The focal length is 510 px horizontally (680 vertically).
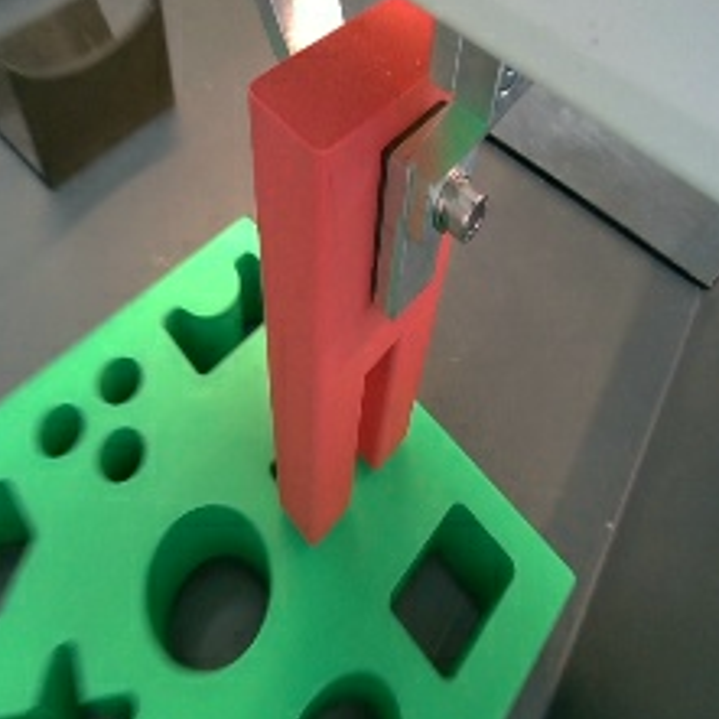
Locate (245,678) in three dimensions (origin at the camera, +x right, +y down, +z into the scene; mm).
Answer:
(-45, 93, 197)

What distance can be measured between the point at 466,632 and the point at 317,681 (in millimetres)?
96

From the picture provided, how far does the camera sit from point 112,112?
378 mm

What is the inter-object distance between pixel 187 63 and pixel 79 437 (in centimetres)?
31.1

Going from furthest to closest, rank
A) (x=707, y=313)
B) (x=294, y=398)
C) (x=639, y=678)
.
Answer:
(x=707, y=313)
(x=639, y=678)
(x=294, y=398)

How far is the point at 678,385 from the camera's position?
1.123 ft

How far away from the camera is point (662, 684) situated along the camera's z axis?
211 millimetres

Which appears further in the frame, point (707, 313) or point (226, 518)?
point (707, 313)

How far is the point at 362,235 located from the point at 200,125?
334 mm

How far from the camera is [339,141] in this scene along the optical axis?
111mm

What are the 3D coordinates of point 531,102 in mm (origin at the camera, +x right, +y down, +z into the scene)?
(155, -174, 465)

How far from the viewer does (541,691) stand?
0.257 meters

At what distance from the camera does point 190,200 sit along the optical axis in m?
0.377

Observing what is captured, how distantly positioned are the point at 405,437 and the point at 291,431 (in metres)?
0.086

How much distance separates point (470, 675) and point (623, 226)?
1.031 ft

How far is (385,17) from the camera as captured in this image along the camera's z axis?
0.428 feet

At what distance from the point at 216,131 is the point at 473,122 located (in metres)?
0.341

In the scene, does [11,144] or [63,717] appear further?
[11,144]

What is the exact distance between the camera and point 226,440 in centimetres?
24.0

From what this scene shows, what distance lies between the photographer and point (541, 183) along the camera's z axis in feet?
1.417

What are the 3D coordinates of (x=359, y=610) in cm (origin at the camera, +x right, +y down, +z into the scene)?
(0.0, 7.9, 21.4)

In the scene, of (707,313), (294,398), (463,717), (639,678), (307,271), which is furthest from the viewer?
(707,313)

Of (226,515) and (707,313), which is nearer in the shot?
(226,515)
